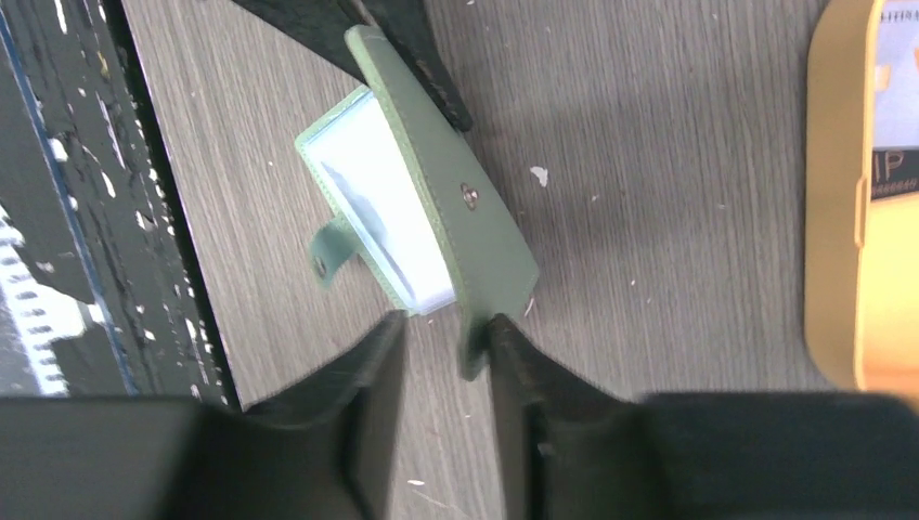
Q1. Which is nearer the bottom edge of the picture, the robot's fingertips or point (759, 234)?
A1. The robot's fingertips are closer to the bottom edge than point (759, 234).

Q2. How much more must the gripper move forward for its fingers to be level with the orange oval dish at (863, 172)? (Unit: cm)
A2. 4.4 cm.

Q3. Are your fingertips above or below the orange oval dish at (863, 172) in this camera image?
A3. In the camera image, the fingertips are below the orange oval dish at (863, 172).

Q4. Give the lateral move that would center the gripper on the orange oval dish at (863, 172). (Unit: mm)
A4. 143 mm to the right to line up with the orange oval dish at (863, 172).

